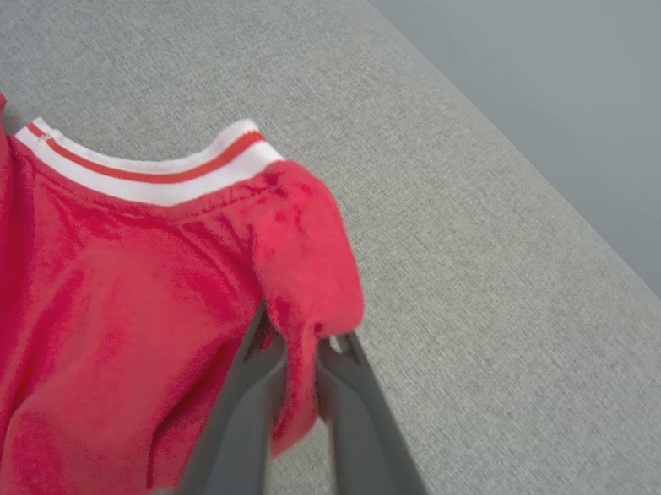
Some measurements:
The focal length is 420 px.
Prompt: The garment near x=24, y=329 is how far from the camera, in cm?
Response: approx. 15.5 centimetres

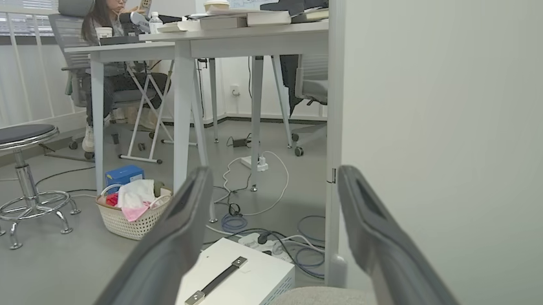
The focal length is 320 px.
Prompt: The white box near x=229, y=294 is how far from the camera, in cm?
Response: approx. 72.6 centimetres

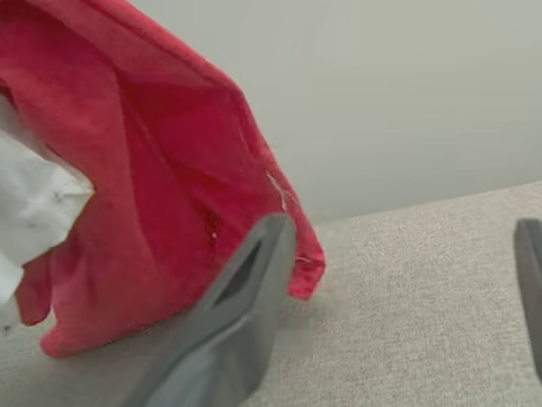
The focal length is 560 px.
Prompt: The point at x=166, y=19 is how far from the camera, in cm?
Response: approx. 58.5 centimetres

